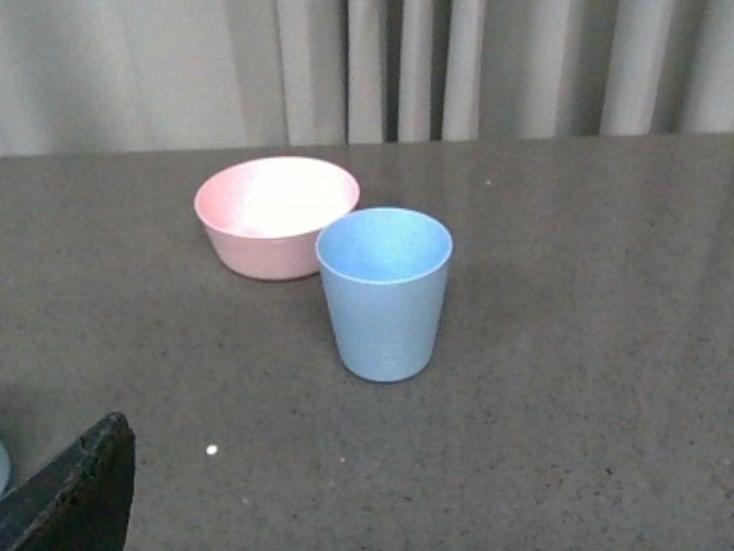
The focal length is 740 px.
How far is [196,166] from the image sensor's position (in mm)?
687

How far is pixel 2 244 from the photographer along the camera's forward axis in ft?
1.919

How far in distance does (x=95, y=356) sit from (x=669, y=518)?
0.341 metres

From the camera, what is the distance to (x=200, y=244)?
572 mm

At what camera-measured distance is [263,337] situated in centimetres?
47.6

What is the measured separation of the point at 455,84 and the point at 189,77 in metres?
0.246

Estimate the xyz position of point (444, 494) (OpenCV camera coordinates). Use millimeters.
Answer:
(38, 109, 370)

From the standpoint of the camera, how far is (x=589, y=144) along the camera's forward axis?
707mm

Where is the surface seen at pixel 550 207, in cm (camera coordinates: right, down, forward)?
(15.1, -5.6, 60.8)

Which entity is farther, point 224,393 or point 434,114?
point 434,114

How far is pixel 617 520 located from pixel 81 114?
0.603m

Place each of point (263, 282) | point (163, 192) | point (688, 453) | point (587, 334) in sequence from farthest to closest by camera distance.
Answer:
point (163, 192) → point (263, 282) → point (587, 334) → point (688, 453)

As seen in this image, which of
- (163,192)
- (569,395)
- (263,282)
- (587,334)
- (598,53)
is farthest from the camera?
(598,53)

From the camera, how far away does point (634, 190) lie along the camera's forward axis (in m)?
0.629

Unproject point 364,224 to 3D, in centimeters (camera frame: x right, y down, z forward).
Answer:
(-0.2, -3.1, 44.5)

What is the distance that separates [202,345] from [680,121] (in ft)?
1.724

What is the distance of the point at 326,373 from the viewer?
44.7 cm

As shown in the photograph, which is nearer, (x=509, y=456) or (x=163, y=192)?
(x=509, y=456)

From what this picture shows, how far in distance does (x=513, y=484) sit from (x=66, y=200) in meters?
0.459

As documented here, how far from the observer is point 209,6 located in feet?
2.112

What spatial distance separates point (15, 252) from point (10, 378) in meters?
0.155

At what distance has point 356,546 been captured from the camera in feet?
1.139

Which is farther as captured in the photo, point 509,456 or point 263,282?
point 263,282
